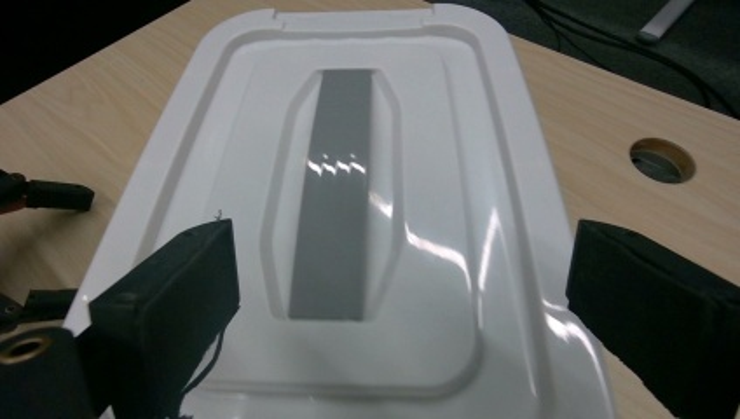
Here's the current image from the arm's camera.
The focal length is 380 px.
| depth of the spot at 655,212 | 28.8 centimeters |
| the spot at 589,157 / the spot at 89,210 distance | 42.5 centimeters |
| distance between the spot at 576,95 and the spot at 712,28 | 158.5 centimeters |
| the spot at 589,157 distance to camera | 31.8 centimeters |
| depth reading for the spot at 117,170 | 34.0 centimeters |
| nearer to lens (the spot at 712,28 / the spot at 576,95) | The spot at 576,95 |
